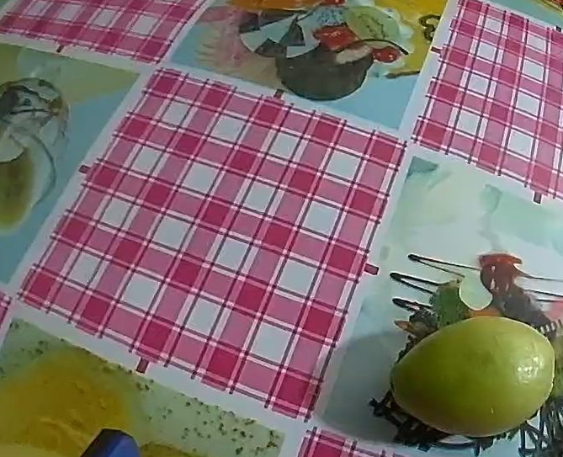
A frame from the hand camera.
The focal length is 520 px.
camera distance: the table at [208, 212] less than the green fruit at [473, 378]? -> Nope
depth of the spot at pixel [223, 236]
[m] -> 0.200
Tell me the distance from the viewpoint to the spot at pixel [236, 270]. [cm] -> 19.3
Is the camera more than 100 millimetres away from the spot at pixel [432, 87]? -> Yep
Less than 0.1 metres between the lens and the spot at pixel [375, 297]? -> Nope
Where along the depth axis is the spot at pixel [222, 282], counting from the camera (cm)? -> 19.1
